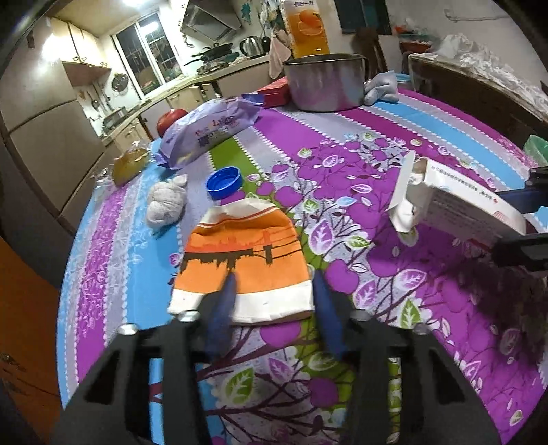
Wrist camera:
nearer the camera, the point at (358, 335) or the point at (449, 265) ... point at (358, 335)
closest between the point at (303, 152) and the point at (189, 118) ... point at (303, 152)
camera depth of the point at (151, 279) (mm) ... 162
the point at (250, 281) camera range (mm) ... 125
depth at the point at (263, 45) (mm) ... 1167
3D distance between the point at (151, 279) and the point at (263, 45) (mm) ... 1755
